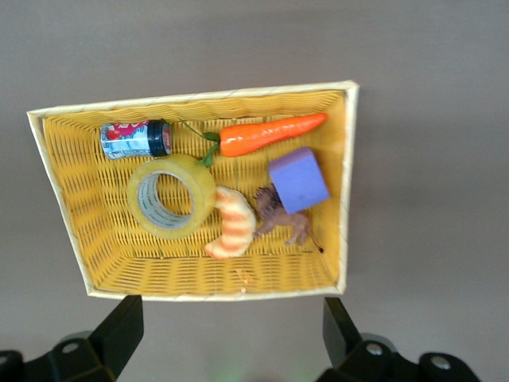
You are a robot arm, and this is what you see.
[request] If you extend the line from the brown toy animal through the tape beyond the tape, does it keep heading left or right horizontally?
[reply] left
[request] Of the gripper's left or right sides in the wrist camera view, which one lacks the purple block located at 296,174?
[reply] left
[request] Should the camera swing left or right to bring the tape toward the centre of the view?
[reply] left
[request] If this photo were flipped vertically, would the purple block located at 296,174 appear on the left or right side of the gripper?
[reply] right
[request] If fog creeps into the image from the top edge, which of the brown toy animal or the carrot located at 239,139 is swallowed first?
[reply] the carrot
